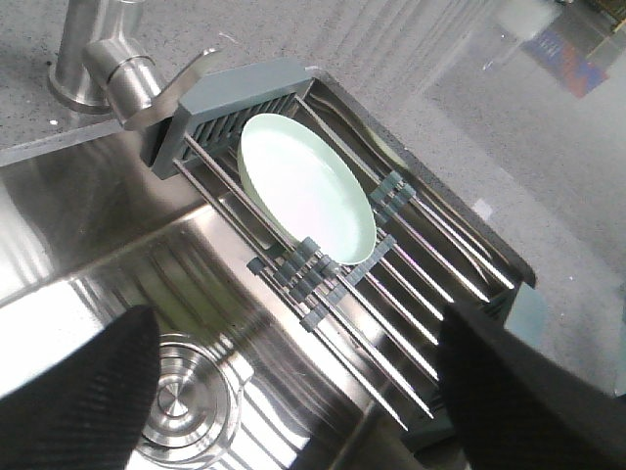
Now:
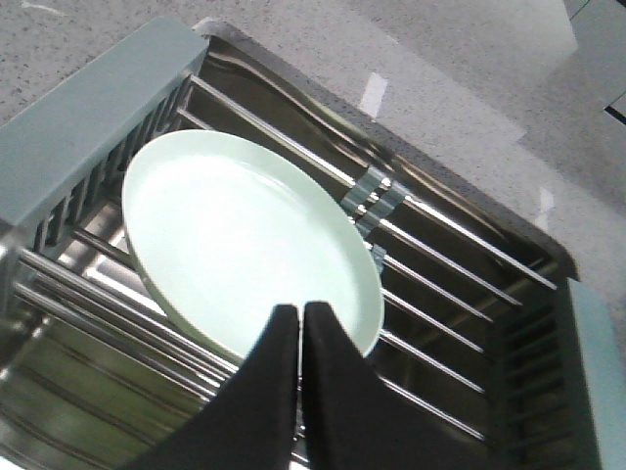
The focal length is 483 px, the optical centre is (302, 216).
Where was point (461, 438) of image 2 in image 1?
[412, 363]
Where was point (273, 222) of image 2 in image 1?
[320, 187]
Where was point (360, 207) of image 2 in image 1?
[382, 200]
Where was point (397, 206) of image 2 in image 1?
[406, 202]
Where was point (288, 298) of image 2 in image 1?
[315, 223]
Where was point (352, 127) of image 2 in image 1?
[391, 150]
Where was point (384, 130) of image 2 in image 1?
[412, 156]
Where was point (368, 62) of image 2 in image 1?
[417, 119]
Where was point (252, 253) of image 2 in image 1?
[302, 195]
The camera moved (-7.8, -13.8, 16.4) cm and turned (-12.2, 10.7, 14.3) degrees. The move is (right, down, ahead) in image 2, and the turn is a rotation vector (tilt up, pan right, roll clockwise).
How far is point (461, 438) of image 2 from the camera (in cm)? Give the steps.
In image 1: (412, 363)
Lens distortion: small
With the camera's turn undone = (412, 363) rotated by (12.2, -10.7, -14.3) degrees = (337, 236)
Disparity in y = 236 - 438 = -202 px
Pixels from centre = 236 - 216 = 20 px
Depth = (focal length * move down - pixels from centre * move ahead) / disparity = (483 * (-13.8) - 20 * 16.4) / (-202) = (-6665.4 - 328) / (-202) = -6993.4 / (-202) = 34.6 cm
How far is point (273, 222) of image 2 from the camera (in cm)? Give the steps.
In image 1: (320, 187)
Lens distortion: small
With the camera's turn undone = (320, 187) rotated by (12.2, -10.7, -14.3) degrees = (207, 88)
Disparity in y = 88 - 222 = -134 px
Pixels from centre = 88 - 216 = -128 px
Depth = (focal length * move down - pixels from centre * move ahead) / disparity = (483 * (-13.8) - (-128) * 16.4) / (-134) = (-6665.4 - (-2099.2)) / (-134) = -4566.2 / (-134) = 34.1 cm
